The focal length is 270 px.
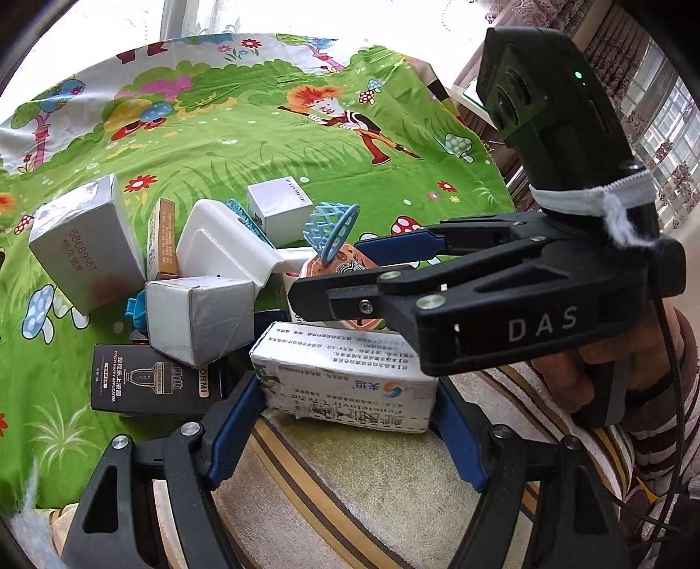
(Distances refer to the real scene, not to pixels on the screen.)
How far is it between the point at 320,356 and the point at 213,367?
64 millimetres

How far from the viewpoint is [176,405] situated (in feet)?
0.355

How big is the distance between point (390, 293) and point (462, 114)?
1137 mm

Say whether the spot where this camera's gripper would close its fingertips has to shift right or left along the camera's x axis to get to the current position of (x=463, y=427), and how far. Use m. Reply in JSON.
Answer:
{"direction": "right", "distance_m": 0.040}

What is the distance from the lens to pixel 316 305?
107mm

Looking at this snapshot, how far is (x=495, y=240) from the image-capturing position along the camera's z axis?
0.407ft

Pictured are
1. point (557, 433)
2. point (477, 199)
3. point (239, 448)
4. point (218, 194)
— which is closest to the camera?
point (239, 448)

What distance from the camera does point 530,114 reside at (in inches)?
2.50

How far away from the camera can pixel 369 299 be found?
0.289ft

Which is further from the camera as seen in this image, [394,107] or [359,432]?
[394,107]

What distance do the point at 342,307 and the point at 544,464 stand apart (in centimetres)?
8.8

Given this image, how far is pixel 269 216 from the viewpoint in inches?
7.14

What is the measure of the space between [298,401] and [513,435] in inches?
3.34

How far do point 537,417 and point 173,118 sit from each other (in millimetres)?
545

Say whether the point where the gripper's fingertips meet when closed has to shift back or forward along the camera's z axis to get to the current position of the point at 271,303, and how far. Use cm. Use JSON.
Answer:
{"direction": "forward", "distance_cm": 3.7}

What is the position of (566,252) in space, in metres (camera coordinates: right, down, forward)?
(0.064, -0.014, 0.058)

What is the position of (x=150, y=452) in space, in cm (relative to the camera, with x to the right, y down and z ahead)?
(-6.3, 4.9, 6.0)

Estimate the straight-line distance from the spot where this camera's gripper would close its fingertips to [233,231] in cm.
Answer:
10.5

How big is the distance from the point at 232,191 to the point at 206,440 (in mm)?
237

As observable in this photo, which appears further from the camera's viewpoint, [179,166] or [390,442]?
[179,166]

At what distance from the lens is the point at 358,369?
0.094 metres

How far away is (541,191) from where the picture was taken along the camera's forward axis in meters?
0.093

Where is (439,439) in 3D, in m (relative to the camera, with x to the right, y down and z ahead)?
(0.043, 0.062, 0.106)

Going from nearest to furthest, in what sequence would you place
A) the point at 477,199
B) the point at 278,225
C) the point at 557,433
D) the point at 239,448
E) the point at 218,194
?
the point at 239,448 < the point at 557,433 < the point at 278,225 < the point at 218,194 < the point at 477,199

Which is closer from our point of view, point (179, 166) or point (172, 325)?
point (172, 325)

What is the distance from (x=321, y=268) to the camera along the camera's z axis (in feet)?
0.443

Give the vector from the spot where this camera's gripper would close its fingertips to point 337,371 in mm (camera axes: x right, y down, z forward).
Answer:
(-2, -10, -36)
